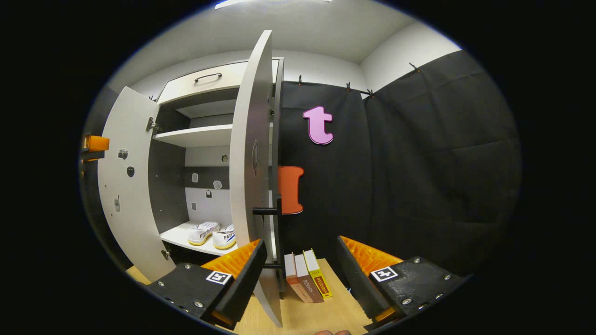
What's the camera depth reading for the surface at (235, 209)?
around 128 mm
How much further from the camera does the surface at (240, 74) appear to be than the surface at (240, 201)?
around 253 mm
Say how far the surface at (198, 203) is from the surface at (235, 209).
around 687 mm
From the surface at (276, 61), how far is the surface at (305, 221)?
around 870 mm
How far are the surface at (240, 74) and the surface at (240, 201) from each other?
around 509 mm
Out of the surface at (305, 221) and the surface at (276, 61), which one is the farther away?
the surface at (305, 221)
